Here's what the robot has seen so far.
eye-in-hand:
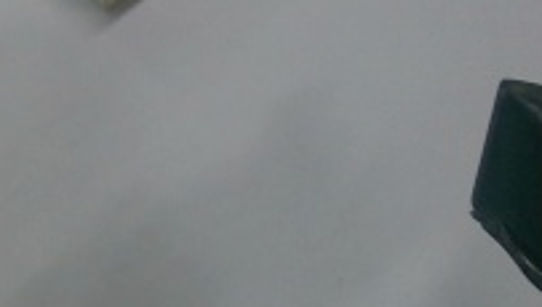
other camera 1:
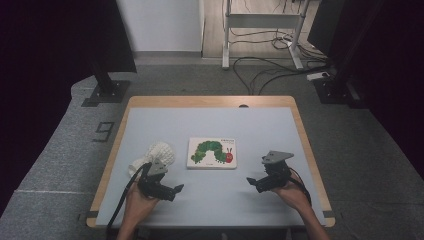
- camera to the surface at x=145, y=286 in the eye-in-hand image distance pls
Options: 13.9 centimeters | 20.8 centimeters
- 13.9 centimeters
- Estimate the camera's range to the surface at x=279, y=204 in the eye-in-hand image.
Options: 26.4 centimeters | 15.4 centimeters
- 15.4 centimeters
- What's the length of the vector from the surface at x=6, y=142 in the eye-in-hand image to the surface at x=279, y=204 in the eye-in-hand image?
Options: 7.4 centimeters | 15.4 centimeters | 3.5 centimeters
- 7.4 centimeters
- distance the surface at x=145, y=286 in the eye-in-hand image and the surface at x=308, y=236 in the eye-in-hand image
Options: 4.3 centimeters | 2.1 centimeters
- 4.3 centimeters
